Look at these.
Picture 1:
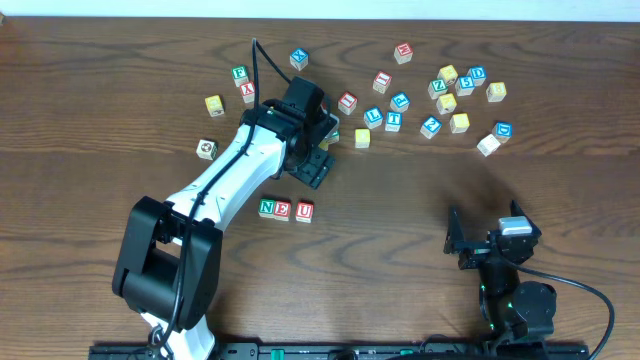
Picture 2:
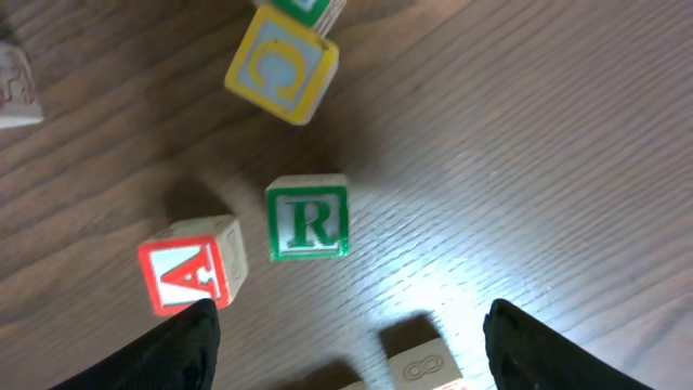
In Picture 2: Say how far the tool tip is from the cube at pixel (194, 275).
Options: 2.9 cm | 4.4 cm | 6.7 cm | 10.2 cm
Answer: 6.7 cm
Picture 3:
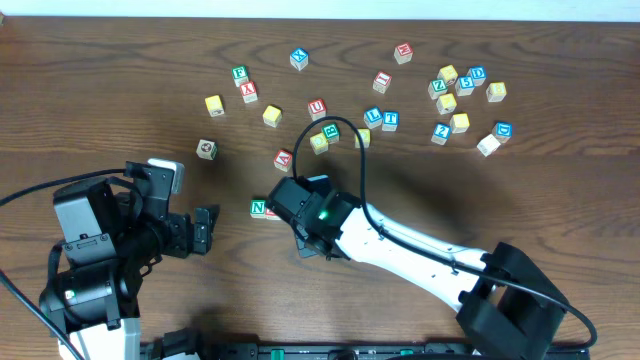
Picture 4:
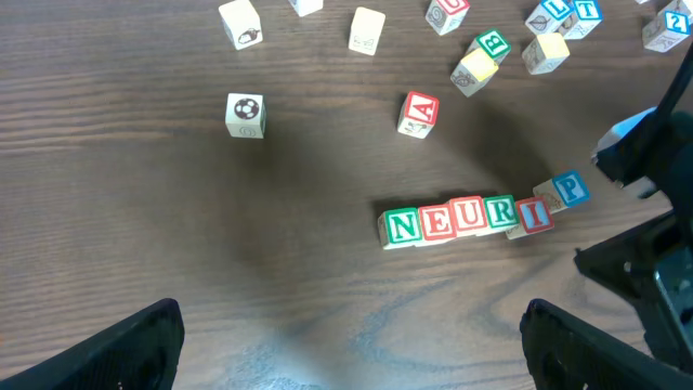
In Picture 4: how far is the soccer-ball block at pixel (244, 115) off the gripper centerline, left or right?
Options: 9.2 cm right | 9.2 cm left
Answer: 9.2 cm left
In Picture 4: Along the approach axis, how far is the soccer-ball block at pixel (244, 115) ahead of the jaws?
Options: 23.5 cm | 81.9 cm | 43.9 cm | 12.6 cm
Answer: 23.5 cm
